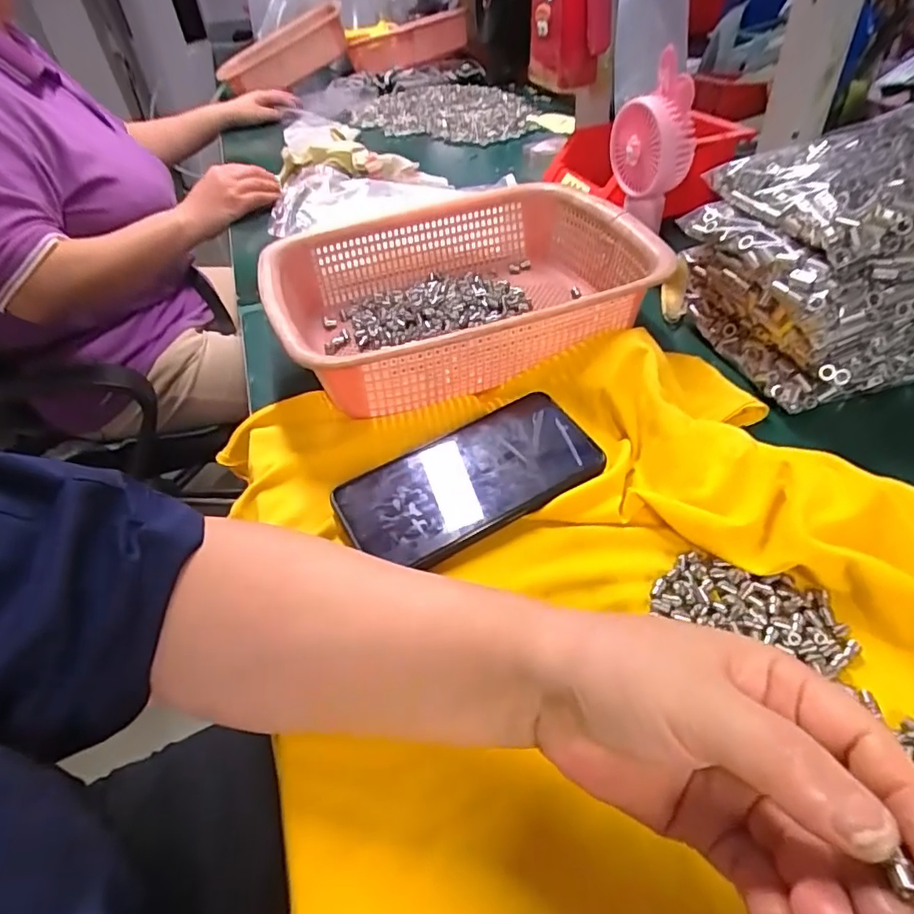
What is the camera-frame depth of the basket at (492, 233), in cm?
45.7
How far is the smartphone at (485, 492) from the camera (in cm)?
35.4
